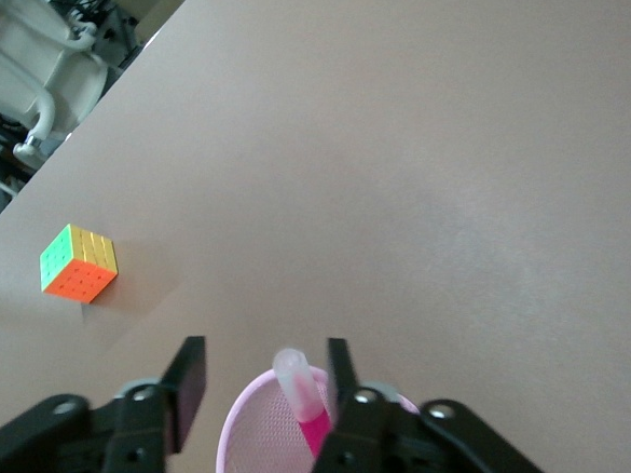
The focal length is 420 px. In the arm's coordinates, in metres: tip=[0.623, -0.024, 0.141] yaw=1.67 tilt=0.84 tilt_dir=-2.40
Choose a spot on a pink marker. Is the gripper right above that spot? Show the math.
Pink marker: at (304, 408)
Where the gripper would land: (297, 385)
Offset right in the picture ≈ -0.005 m
Offset up in the picture ≈ -0.008 m
Picture right, in the arm's axes = (cos(yaw), sin(yaw)) = (cos(1.67), sin(1.67)) = (-0.099, 0.995)
Picture up, in the arm's axes = (-sin(yaw), cos(yaw)) = (-0.995, -0.099)
Move = offset right × picture right + offset up × picture up = -0.005 × (-0.099, 0.995) + (-0.008) × (-0.995, -0.099) = (0.008, -0.004) m
Goal = tip + move = (0.623, -0.024) + (0.008, -0.004) = (0.631, -0.028) m
Distance to move = √(0.008² + (-0.004)²) = 0.009 m
Lined up (within 0.02 m)? 0.009 < 0.02, so yes
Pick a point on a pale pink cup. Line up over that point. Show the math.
Pale pink cup: at (235, 436)
Where the gripper would land: (297, 385)
Offset right in the picture ≈ -0.058 m
Offset up in the picture ≈ -0.016 m
Picture right, in the arm's axes = (cos(yaw), sin(yaw)) = (cos(1.67), sin(1.67)) = (-0.099, 0.995)
Picture up, in the arm's axes = (-sin(yaw), cos(yaw)) = (-0.995, -0.099)
Move = offset right × picture right + offset up × picture up = -0.058 × (-0.099, 0.995) + (-0.016) × (-0.995, -0.099) = (0.022, -0.056) m
Goal = tip + move = (0.623, -0.024) + (0.022, -0.056) = (0.645, -0.080) m
Distance to move = √(0.022² + (-0.056)²) = 0.060 m
Lined up to begin with (within 0.02 m)? 0.060 ≥ 0.02, so no
